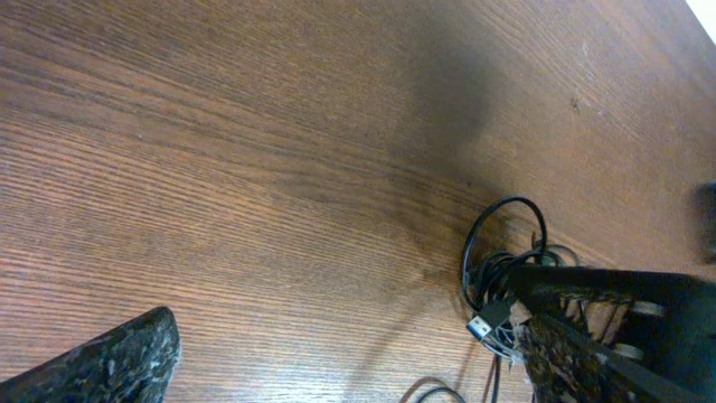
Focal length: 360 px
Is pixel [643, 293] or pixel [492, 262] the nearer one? Pixel [643, 293].
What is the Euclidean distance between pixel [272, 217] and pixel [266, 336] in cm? 6.1 cm.
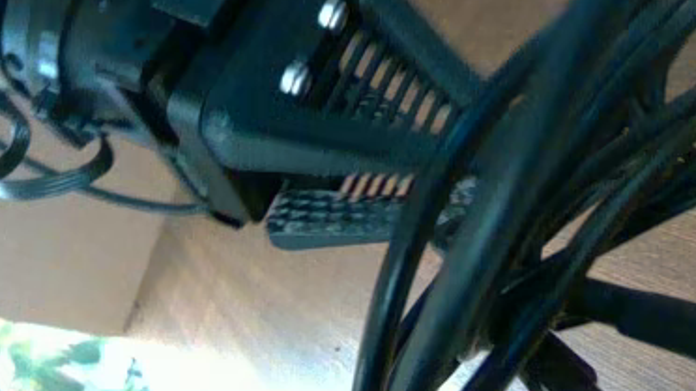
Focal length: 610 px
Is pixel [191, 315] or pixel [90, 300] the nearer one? Pixel [191, 315].
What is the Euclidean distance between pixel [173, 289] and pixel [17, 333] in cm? 190.1 cm.
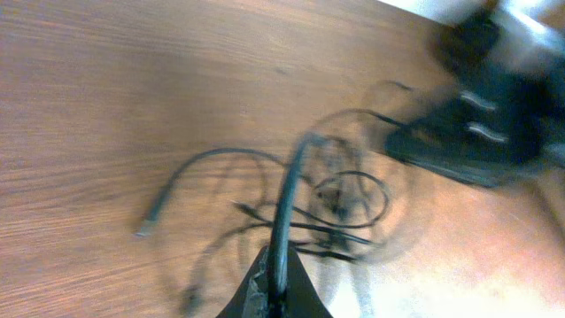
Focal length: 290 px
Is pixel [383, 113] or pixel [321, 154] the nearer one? Pixel [321, 154].
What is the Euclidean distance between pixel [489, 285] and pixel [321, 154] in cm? 36.8 cm.
